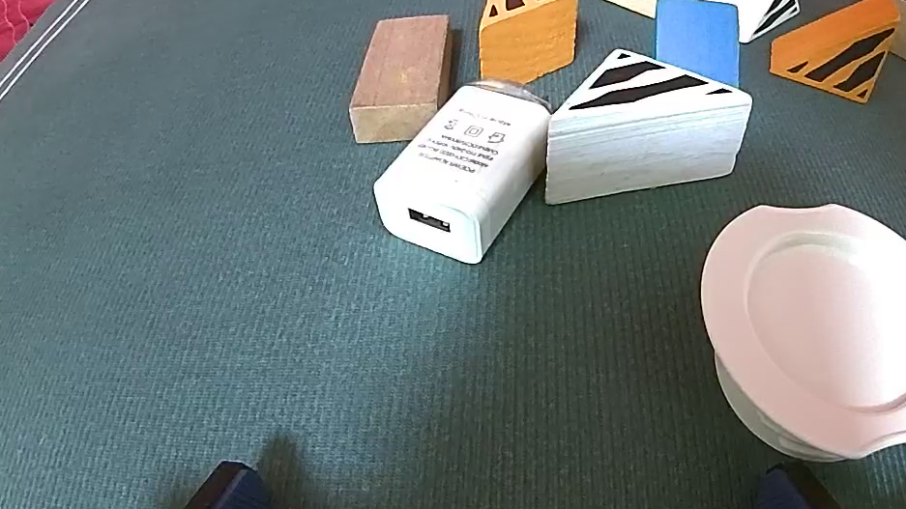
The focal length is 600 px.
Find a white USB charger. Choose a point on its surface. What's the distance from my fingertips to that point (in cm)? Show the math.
Where the fingertips would meet: pixel (512, 449), depth ≈ 13.1 cm
White USB charger: pixel (460, 172), depth ≈ 13.9 cm
Forward = object depth − fingertip depth = 13.9 − 13.1 = 0.8 cm
Right of the fingertips ≈ -1.2 cm
Down from the fingertips ≈ -6.4 cm
Straight-line distance = √(forward² + right² + down²) = √(0.8² + (-1.2)² + (-6.4)²) = 6.6 cm
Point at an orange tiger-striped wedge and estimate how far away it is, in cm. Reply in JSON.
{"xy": [528, 19], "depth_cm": 17.5}
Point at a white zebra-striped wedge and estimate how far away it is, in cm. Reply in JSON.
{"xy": [647, 143], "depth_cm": 14.9}
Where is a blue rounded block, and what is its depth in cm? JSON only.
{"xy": [697, 39], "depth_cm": 18.4}
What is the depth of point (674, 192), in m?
0.16
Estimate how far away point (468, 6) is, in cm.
23.3
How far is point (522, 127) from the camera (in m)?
0.15
